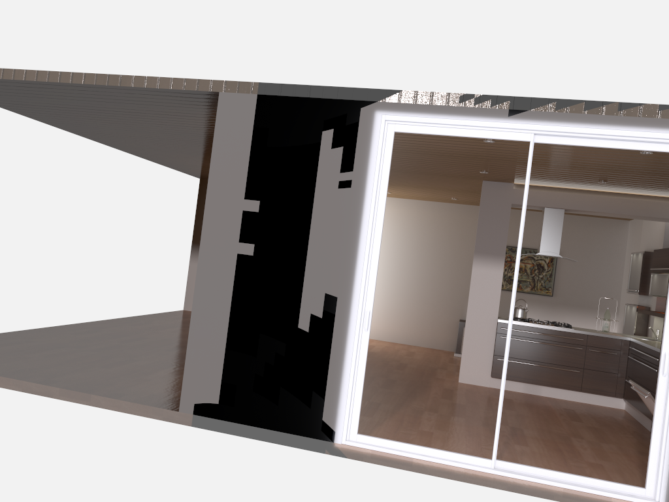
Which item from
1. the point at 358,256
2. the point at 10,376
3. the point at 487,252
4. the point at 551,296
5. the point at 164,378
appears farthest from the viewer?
the point at 551,296

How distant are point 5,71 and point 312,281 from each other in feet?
11.5

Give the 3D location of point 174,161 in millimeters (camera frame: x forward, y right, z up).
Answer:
(9614, -2661, 1491)

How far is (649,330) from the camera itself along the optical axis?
780 centimetres

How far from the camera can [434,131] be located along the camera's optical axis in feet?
14.7

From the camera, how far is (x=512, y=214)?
10.4m

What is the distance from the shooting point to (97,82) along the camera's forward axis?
5.14 meters

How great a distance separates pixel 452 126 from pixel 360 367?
199 cm

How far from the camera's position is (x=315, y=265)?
15.2 ft

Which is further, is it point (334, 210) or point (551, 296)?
point (551, 296)

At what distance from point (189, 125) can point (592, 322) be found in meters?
7.58

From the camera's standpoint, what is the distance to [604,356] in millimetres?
7231

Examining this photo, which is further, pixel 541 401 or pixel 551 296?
pixel 551 296

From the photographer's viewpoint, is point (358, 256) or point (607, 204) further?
point (607, 204)

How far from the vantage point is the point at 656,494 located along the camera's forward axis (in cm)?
403

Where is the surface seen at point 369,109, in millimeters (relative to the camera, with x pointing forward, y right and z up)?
(4577, 276, 1117)

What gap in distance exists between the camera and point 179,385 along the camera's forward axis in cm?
569

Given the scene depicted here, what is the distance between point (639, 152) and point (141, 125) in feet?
17.4

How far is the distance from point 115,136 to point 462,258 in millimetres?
6220

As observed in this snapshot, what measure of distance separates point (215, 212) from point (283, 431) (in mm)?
1866

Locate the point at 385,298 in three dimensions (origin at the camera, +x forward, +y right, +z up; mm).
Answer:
(10898, 965, -891)

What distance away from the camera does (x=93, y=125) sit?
7.23 m

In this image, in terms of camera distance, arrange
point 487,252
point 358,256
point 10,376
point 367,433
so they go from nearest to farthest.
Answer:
point 358,256 → point 367,433 → point 10,376 → point 487,252
